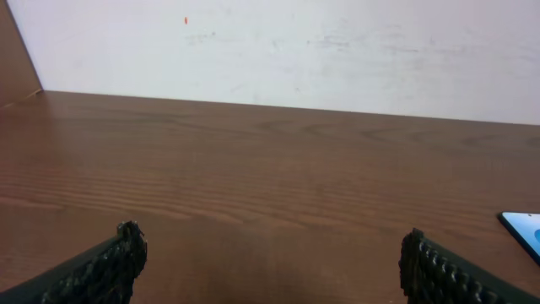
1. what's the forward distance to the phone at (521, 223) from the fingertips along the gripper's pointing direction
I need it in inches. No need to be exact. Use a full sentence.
The forward distance from the fingertips along the gripper's axis to the phone at (521, 223) is 7 in.
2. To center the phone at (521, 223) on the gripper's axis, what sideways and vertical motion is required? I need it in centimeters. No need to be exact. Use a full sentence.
Move the gripper 31 cm to the right and 15 cm down.
